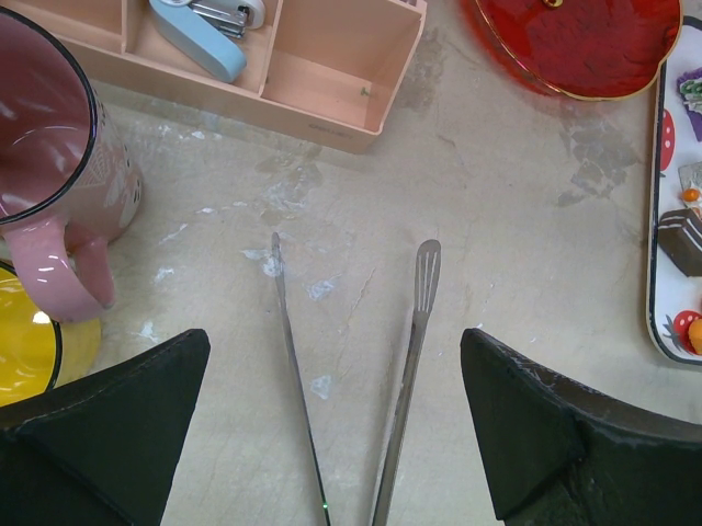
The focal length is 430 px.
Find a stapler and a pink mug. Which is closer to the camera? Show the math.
Stapler: at (199, 26), depth ≈ 24.9 cm
Pink mug: at (95, 189), depth ≈ 18.6 cm
Comparison: 18.6 < 24.9
Closer to the camera: pink mug
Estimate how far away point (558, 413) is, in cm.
7.8
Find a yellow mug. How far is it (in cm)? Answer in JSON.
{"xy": [45, 355], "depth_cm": 25.0}
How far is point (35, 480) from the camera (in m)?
0.067
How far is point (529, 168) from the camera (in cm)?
37.9
